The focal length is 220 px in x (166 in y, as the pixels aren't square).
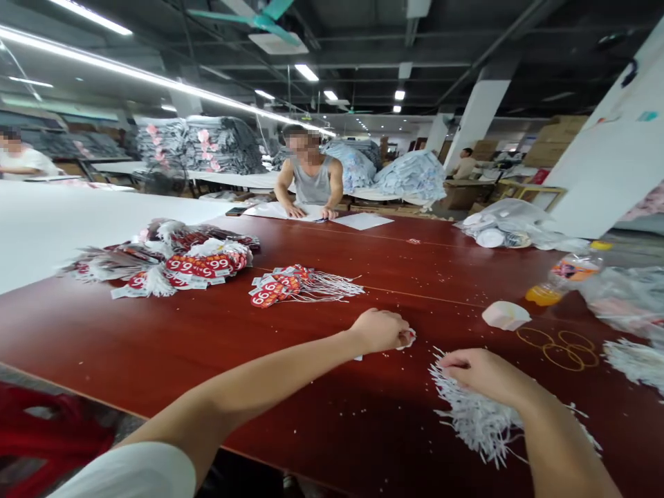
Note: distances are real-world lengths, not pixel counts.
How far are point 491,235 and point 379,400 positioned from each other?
1.022 m

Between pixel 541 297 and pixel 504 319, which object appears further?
pixel 541 297

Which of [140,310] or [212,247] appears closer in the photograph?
[140,310]

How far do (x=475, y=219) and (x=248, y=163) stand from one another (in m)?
3.320

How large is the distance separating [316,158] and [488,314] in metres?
1.373

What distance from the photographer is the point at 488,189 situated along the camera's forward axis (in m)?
4.971

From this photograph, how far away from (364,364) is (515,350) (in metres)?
0.340

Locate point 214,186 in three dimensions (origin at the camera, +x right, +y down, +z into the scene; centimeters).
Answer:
(-260.7, -181.7, 485.5)

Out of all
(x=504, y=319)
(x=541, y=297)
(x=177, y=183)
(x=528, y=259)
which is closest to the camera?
(x=504, y=319)

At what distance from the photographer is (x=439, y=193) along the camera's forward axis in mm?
2948

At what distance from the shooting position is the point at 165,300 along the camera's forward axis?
1.943 feet

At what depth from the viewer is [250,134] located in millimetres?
3025

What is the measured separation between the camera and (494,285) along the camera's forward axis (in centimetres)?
71.4

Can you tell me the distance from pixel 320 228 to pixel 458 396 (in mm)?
976

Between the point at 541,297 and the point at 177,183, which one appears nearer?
the point at 541,297

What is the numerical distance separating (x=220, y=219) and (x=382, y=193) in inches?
85.97

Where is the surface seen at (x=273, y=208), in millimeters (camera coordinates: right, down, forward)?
(-361, -331, 1339)

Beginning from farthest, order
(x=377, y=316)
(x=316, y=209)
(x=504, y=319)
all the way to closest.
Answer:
(x=316, y=209), (x=504, y=319), (x=377, y=316)

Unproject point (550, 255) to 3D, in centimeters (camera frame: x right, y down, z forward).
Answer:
(102.2, 4.3, 101.2)

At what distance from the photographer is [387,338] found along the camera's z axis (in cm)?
37.4

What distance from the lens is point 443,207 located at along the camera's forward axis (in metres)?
5.827

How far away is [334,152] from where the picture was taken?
105.62 inches

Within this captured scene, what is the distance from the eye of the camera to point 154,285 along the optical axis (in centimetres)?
61.5
